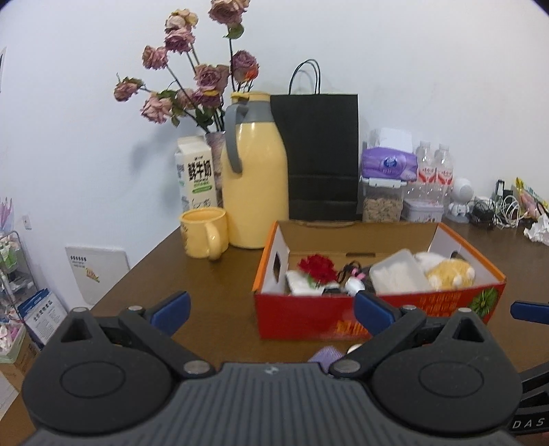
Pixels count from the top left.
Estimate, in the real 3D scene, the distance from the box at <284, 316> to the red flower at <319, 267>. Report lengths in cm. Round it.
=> 11 centimeters.
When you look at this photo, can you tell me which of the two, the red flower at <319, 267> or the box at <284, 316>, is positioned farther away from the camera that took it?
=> The red flower.
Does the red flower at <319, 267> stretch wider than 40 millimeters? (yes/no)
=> Yes.
